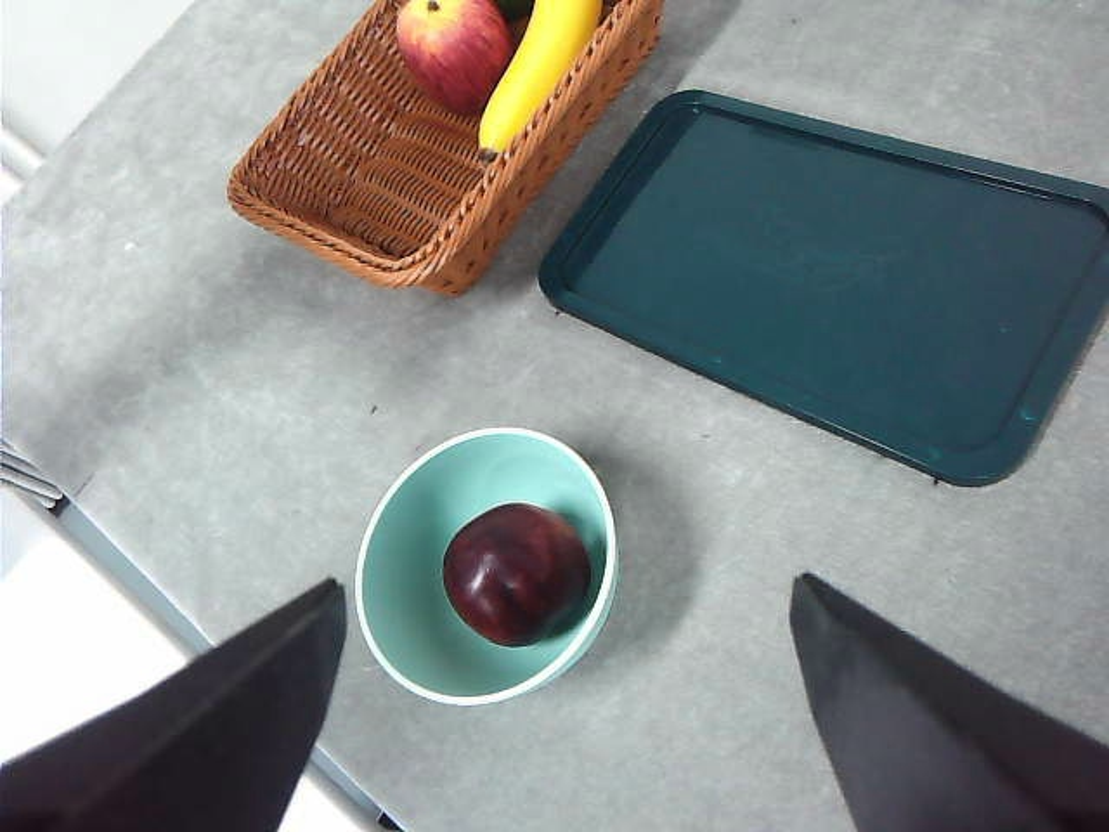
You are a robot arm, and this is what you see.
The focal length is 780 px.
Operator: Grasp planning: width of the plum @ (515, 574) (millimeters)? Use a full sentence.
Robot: The real-world width of the plum @ (515, 574) is close to 60 millimeters.
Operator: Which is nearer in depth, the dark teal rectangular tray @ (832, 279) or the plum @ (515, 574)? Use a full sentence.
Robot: Of the dark teal rectangular tray @ (832, 279) and the plum @ (515, 574), the shallower in depth is the plum.
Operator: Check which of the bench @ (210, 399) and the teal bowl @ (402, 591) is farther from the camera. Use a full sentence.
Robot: Of the bench @ (210, 399) and the teal bowl @ (402, 591), the one with the larger depth is the bench.
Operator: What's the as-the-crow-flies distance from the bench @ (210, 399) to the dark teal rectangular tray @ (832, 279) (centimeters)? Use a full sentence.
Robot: Between the bench @ (210, 399) and the dark teal rectangular tray @ (832, 279), the distance is 38.5 centimeters.
